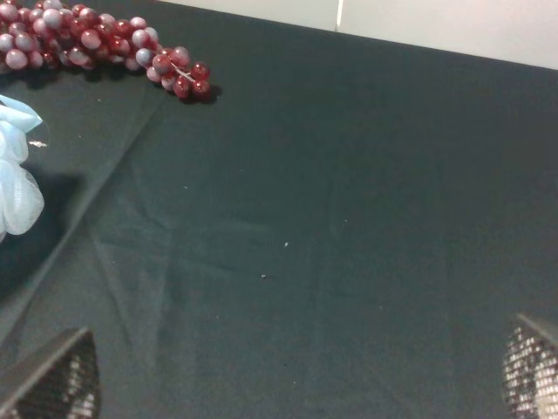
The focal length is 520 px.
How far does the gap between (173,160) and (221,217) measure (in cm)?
8.4

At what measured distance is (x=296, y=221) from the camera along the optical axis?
45.4cm

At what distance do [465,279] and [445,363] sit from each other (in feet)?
0.25

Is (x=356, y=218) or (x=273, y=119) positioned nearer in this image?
(x=356, y=218)

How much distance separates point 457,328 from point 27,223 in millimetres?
339

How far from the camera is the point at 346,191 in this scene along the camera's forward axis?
18.78 inches

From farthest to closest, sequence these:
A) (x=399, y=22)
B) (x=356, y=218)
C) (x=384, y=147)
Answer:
1. (x=399, y=22)
2. (x=384, y=147)
3. (x=356, y=218)

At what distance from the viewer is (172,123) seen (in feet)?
1.73

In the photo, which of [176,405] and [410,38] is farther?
[410,38]

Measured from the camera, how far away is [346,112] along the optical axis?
0.55 m

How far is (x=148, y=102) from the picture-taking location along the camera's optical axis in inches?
21.52

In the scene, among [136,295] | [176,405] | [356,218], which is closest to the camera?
[176,405]

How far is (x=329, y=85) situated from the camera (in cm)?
57.4

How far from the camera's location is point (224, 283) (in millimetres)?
413

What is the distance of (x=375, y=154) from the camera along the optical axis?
0.51 metres

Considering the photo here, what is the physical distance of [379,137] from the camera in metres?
0.52

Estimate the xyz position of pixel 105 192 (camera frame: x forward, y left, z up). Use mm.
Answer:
(468, 152, 19)

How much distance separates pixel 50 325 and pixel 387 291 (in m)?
0.25

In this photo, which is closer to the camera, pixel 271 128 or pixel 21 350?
pixel 21 350

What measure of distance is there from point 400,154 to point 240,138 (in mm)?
157

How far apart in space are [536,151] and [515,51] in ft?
0.51

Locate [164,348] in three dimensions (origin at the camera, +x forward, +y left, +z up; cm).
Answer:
(37.8, 8.0, -9.6)

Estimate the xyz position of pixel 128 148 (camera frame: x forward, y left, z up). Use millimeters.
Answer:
(504, 141, 62)
